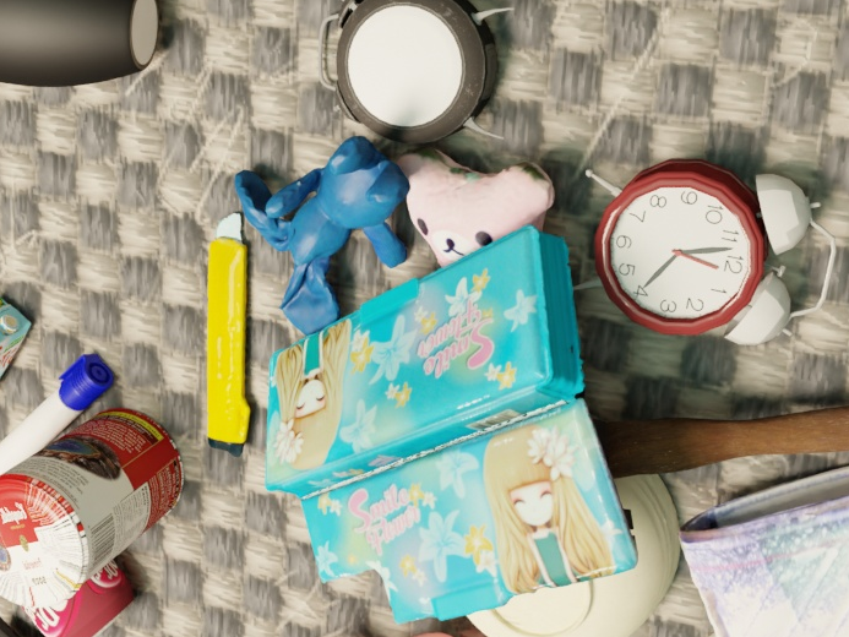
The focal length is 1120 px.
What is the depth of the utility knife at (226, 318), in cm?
73.2
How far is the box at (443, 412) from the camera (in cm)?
62.2
